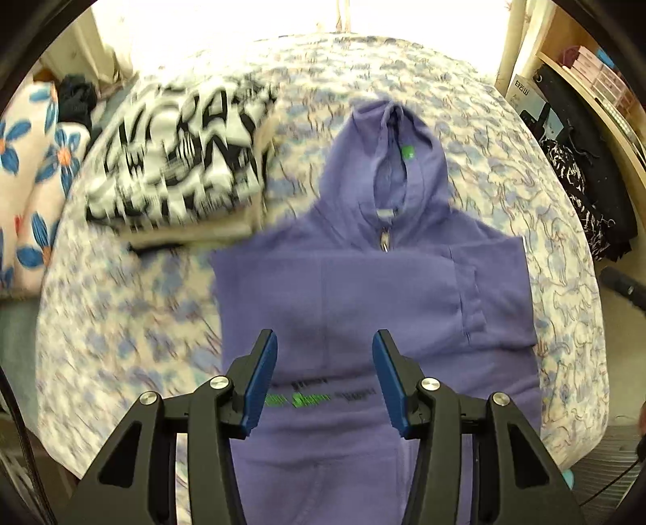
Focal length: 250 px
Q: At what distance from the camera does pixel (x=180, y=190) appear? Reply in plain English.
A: The estimated depth of pixel (x=180, y=190) from the camera is 10.4 in.
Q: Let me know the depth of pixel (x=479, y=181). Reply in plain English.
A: The camera depth at pixel (x=479, y=181) is 15.7 in.
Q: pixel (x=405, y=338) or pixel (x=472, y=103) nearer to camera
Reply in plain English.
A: Of pixel (x=472, y=103) and pixel (x=405, y=338), the one nearer the lens is pixel (x=405, y=338).
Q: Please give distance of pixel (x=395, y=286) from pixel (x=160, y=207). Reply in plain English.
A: The distance separating pixel (x=395, y=286) and pixel (x=160, y=207) is roughly 13.0 in.
